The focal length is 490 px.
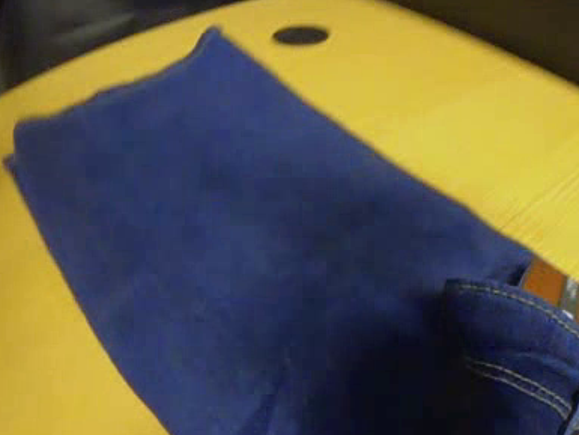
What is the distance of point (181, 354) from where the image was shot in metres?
0.205

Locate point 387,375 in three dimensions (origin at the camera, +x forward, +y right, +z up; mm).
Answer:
(190, 37, -75)

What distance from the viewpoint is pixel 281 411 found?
183 millimetres

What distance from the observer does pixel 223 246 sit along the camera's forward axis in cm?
24.2

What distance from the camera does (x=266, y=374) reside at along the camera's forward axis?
0.195 metres

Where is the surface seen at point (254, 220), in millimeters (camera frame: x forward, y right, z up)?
(253, -18, -2)

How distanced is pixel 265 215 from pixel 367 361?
0.333 feet

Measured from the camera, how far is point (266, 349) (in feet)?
0.665

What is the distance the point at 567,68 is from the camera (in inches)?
16.68

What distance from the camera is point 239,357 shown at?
20.1cm

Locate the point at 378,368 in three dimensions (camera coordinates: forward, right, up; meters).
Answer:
(0.193, 0.034, -0.072)

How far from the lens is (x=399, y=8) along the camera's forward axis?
21.46 inches

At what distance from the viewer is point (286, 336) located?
0.207m
